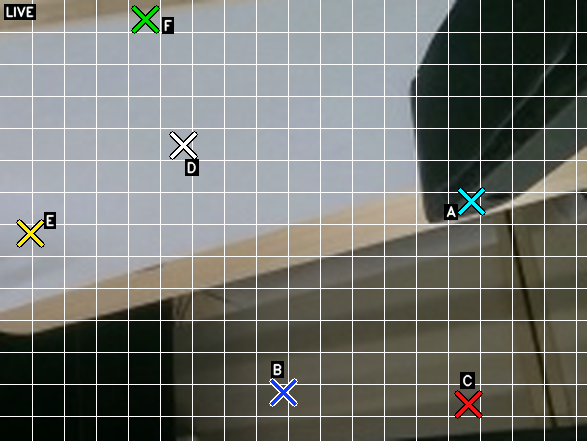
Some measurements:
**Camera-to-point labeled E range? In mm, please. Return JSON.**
{"answer_mm": 392}

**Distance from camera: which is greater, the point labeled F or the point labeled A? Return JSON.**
{"answer": "point labeled F"}

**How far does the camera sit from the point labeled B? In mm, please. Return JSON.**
{"answer_mm": 1642}

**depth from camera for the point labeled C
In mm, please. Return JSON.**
{"answer_mm": 1407}

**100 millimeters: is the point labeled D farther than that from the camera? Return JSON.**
{"answer": true}

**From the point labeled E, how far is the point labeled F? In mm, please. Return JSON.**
{"answer_mm": 209}

